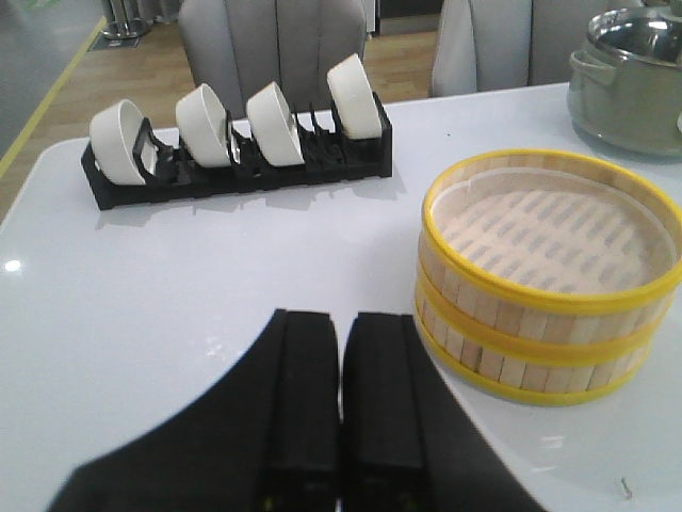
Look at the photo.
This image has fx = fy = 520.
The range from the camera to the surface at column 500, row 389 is 45.2 centimeters.
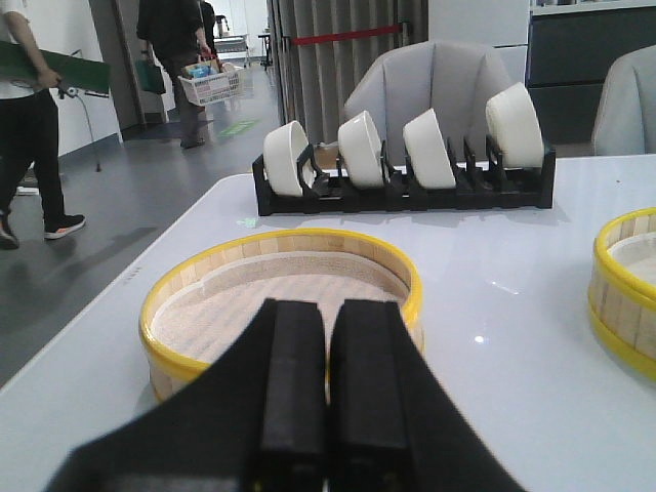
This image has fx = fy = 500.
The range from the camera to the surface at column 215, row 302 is 45.9 centimeters.
